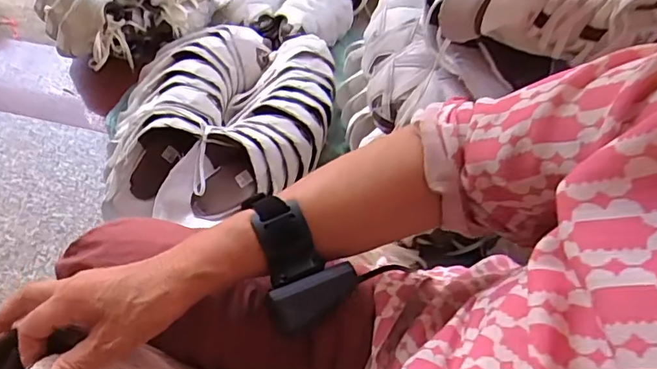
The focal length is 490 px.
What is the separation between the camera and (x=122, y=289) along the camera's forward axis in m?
0.307

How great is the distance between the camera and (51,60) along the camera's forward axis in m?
1.117

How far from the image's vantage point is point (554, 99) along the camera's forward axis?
0.982 ft

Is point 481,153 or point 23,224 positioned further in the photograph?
point 23,224

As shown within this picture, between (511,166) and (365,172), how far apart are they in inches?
3.67

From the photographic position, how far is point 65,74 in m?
1.114

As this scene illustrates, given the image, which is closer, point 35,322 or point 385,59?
point 35,322

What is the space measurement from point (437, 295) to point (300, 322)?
0.129 metres

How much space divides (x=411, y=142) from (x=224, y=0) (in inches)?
47.43

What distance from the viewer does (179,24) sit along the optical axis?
112.6 centimetres

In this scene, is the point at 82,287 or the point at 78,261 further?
the point at 78,261

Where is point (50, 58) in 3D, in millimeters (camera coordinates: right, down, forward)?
(-694, -317, 1120)

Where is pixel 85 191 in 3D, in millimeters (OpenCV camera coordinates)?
(-500, 14, 931)

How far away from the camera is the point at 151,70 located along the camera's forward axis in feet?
3.327

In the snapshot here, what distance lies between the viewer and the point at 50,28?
3.382 feet

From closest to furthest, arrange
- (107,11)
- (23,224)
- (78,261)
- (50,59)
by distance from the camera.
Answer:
(78,261), (23,224), (107,11), (50,59)

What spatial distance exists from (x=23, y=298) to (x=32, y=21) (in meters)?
1.240

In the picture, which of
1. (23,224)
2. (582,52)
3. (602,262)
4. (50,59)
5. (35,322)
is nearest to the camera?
(602,262)

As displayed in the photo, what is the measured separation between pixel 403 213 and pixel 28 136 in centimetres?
96.3

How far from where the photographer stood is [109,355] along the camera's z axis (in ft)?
0.995

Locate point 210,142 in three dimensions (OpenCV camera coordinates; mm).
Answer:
(-219, -78, 877)

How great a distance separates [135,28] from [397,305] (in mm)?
996

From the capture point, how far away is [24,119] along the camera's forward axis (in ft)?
3.353
